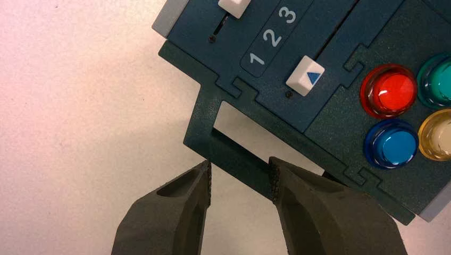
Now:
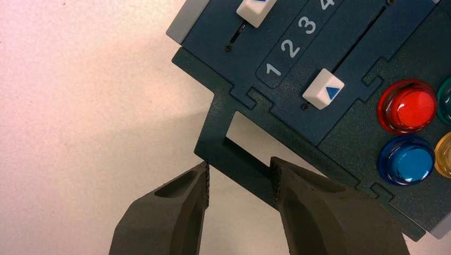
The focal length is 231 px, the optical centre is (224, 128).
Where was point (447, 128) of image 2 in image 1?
[429, 111]
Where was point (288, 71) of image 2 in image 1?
[271, 60]
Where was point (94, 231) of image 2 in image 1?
[90, 231]
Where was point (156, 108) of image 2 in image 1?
[148, 106]
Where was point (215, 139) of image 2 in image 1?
[203, 130]
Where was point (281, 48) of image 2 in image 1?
[263, 37]
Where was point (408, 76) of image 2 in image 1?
[388, 61]
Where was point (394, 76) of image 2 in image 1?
[375, 62]
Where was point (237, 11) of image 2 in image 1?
[219, 3]
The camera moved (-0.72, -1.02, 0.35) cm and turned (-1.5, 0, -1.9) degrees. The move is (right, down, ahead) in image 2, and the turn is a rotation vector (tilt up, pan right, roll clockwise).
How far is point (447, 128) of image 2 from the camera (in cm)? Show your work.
Match in image 1: (429, 111)
Lens distortion: small
Without the rotation = (429, 111) rotated by (1.5, 0, 1.9) degrees = (430, 112)
Shift in x = 430 − 447 = -17 px
Pixels from centre = 430 − 224 = 206 px
Depth = (focal length × move right − pixels from centre × move ahead) / shift = (231 × (-0.72) − 206 × 0.35) / (-17) = (-166.32 − 72.1) / (-17) = -238.42 / (-17) = 14.0 cm
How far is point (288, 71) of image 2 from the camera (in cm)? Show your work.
Match in image 1: (271, 60)
Lens distortion: small
Without the rotation = (271, 60) rotated by (1.5, 0, 1.9) degrees = (274, 55)
Shift in y = 55 − 71 = -16 px
Pixels from centre = 55 − 128 = -73 px
Depth = (focal length × move down − pixels from centre × move ahead) / shift = (231 × (-1.02) − (-73) × 0.35) / (-16) = (-235.62 − (-25.55)) / (-16) = -210.07 / (-16) = 13.1 cm
